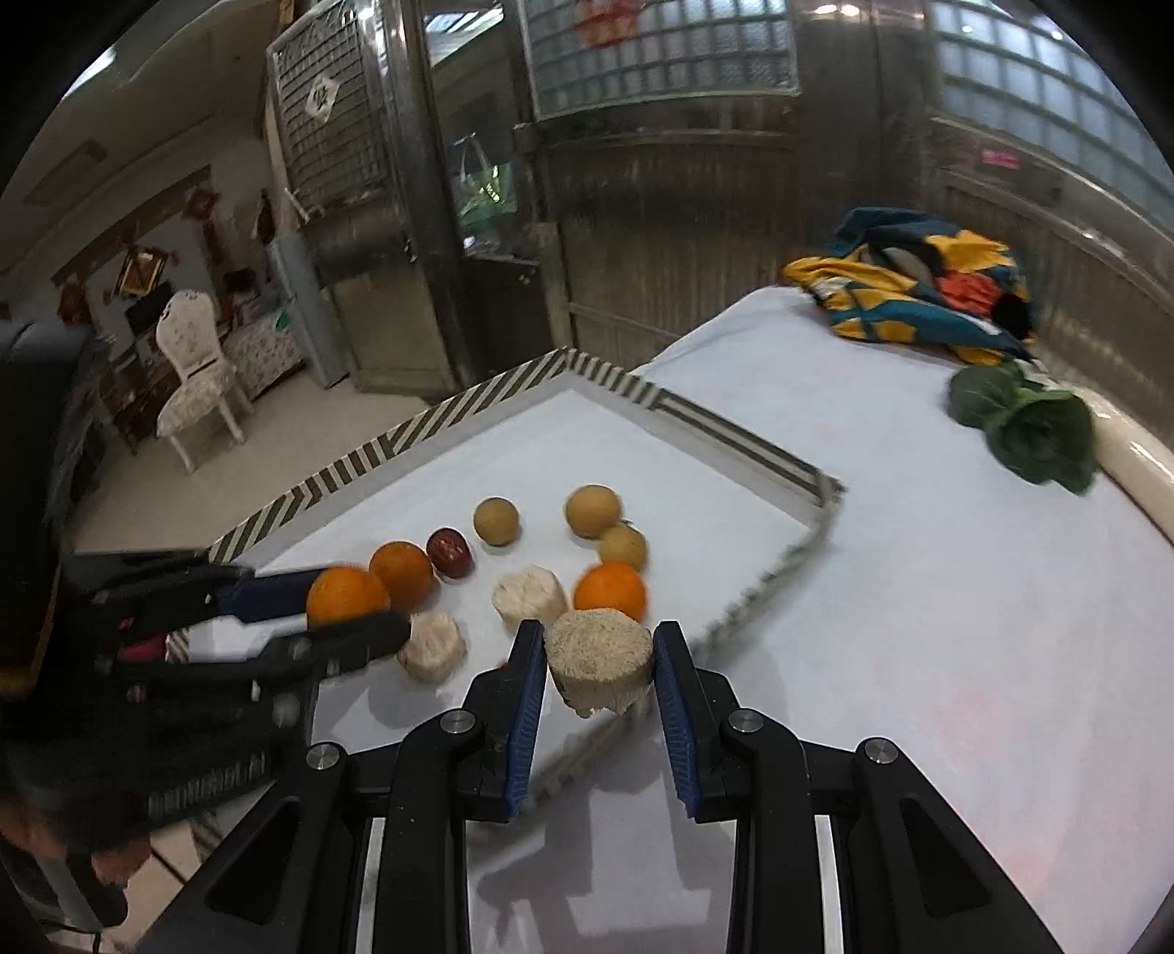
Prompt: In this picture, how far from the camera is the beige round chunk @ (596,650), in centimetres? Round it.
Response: 11 cm

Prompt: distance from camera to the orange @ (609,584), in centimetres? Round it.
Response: 18 cm

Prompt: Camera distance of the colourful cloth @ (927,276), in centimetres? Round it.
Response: 36 cm

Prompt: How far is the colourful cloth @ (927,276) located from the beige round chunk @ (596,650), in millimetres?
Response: 570 mm

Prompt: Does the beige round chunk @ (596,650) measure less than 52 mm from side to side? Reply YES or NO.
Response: YES

